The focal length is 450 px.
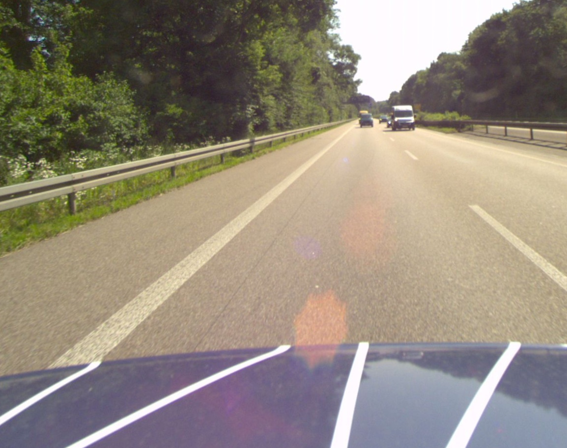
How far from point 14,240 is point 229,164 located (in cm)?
986

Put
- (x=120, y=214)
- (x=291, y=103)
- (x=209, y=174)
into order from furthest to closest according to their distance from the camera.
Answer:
1. (x=291, y=103)
2. (x=209, y=174)
3. (x=120, y=214)

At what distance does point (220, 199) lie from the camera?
9935 millimetres

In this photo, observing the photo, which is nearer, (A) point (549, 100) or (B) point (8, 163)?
(B) point (8, 163)

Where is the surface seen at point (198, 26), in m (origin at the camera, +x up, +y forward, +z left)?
(8.90, 19.93, 3.85)

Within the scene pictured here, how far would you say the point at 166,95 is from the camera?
16211 millimetres

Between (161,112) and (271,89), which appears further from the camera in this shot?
(271,89)

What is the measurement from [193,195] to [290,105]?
24.6 m

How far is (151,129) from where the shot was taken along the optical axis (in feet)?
48.1

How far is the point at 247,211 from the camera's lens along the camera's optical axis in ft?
28.0

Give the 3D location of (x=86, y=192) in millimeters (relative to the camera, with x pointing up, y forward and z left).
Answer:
(622, 8495, 3288)

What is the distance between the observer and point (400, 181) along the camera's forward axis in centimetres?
1080

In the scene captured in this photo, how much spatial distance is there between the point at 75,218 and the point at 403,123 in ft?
127

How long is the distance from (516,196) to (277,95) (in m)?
25.9

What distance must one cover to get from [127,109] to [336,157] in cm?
799

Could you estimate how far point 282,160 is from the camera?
17581 millimetres

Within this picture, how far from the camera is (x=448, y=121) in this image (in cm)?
3699

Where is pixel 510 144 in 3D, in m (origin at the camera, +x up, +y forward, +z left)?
(3.48, 19.09, -10.56)

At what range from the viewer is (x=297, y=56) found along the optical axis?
3313 centimetres

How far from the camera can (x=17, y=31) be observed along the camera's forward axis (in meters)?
36.7

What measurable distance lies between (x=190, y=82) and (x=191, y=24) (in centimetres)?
273

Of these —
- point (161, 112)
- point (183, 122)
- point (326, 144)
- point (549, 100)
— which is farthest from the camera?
point (549, 100)

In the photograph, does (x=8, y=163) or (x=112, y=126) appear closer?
(x=8, y=163)
